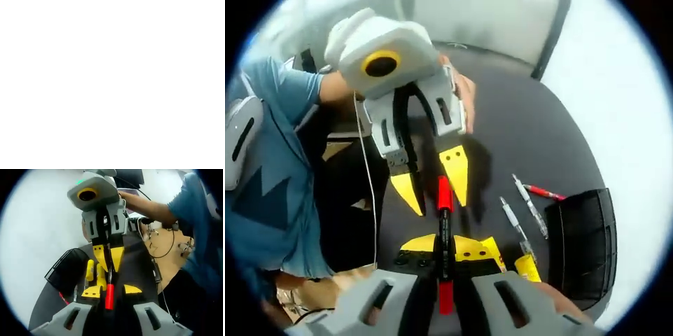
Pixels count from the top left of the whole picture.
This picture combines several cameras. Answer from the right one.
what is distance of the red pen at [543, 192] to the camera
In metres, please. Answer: 0.247 metres
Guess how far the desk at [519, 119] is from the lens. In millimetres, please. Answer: 373 millimetres
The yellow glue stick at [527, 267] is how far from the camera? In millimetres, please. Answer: 158 millimetres
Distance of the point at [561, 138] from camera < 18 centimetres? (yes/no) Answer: no
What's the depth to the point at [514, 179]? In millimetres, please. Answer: 265 millimetres
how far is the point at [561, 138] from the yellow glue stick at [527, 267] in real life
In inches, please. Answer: 16.1 inches
